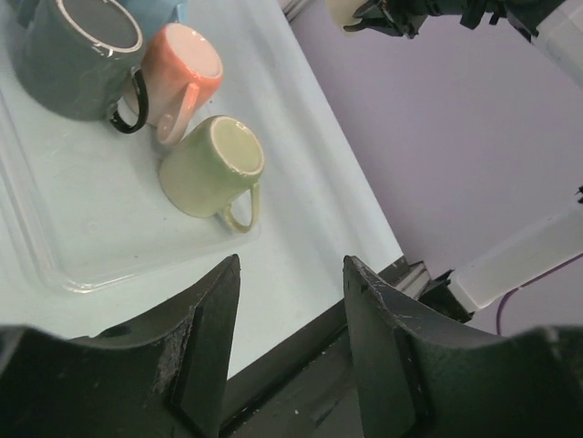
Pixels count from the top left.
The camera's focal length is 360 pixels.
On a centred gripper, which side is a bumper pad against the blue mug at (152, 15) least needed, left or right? Right
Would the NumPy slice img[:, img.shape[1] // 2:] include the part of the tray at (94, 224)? No
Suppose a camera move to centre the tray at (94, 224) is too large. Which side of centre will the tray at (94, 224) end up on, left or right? Right
